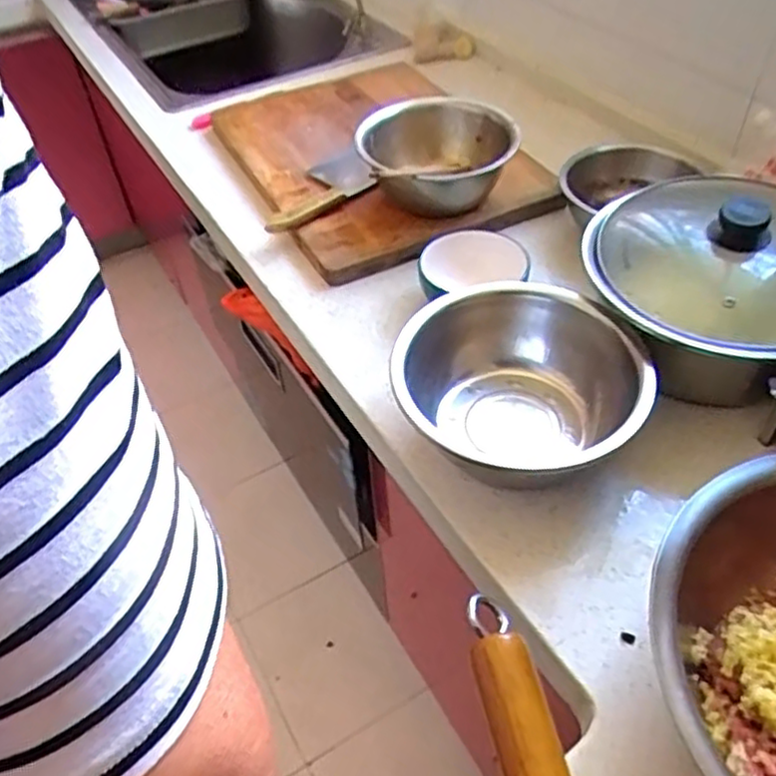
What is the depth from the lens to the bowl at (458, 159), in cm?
84.5
